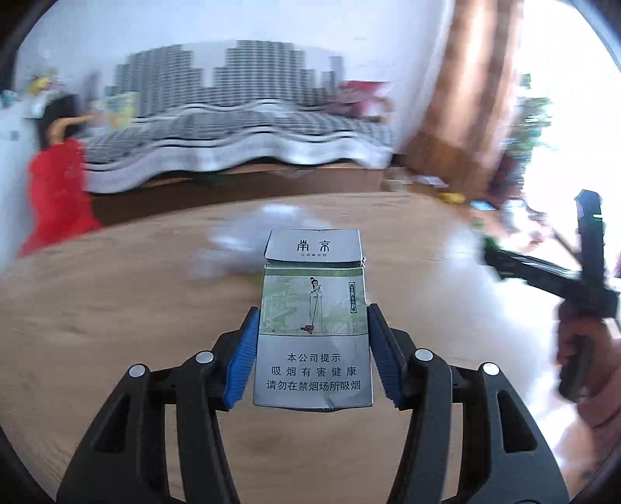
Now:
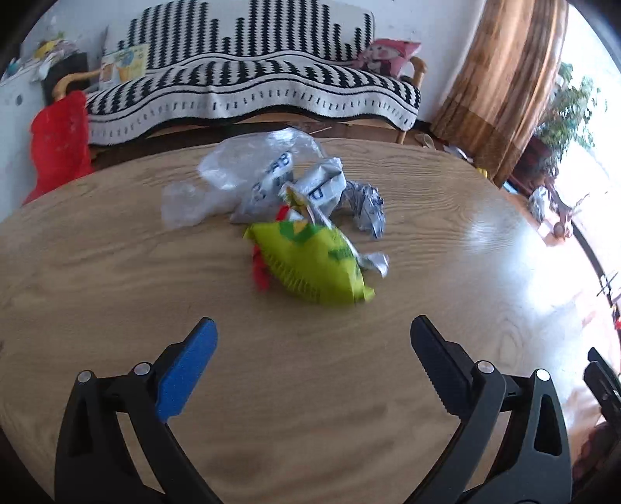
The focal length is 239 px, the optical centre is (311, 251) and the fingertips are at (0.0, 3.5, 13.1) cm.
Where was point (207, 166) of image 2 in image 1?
[220, 233]
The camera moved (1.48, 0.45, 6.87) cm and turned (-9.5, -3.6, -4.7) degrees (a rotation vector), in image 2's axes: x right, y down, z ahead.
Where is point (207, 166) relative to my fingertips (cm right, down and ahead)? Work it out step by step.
Same point in image 1: (220, 233)
Lens distortion: too large to triangulate
Depth ≈ 17.6 cm
Right of the camera ≈ -8.6 cm
Down from the camera ≈ -7.0 cm
Offset = (right, down, depth) − fingertips = (-8.6, -7.0, 17.6) − (0.0, 3.5, 13.1) = (-8.6, -10.5, 4.5) cm
Between the fingers? no
